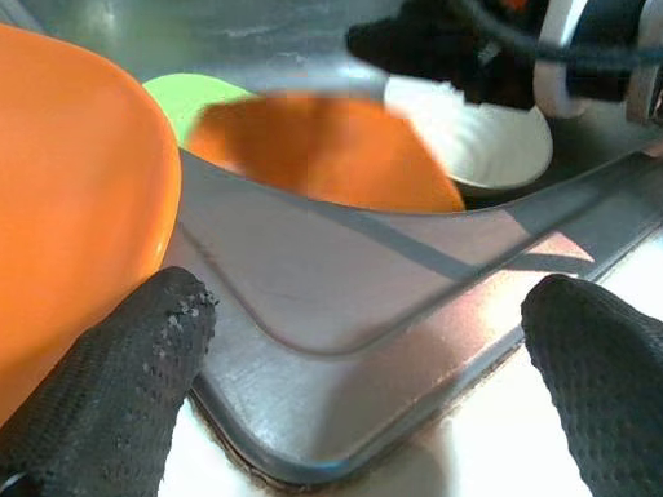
the point at <593, 378> depth from viewpoint (millimetres): 80
d(the point at <321, 10>, the point at <110, 426>) (millimetres): 522
distance from the point at <0, 243> to the point at <141, 396> (millimetres): 69
camera distance the point at <596, 88> minus the point at <110, 426> (millimetres): 136
